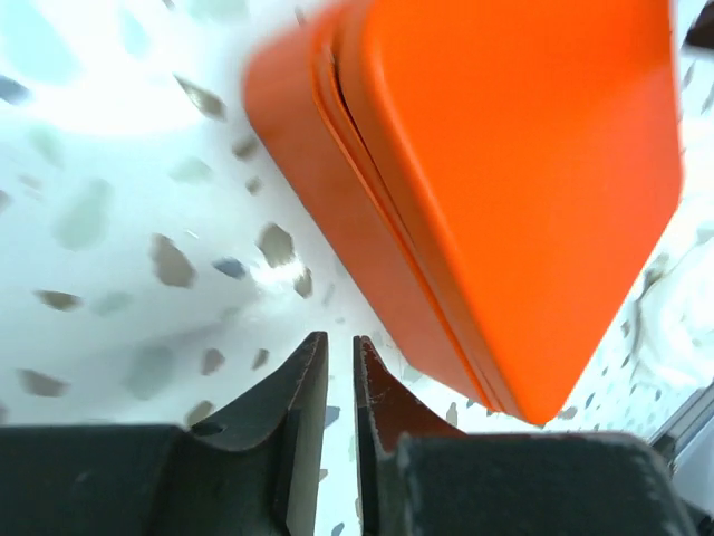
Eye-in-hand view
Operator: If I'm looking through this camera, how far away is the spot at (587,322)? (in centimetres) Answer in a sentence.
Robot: The spot at (587,322) sits 19.4 cm from the camera.
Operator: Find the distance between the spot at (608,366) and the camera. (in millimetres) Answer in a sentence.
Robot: The spot at (608,366) appears at a camera distance of 379 mm.
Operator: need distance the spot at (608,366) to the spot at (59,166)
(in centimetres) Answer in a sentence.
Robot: The vector from the spot at (608,366) to the spot at (59,166) has a length of 41.2 cm.
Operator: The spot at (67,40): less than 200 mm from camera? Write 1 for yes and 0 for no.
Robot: 1
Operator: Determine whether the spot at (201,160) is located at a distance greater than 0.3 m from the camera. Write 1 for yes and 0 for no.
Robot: 0
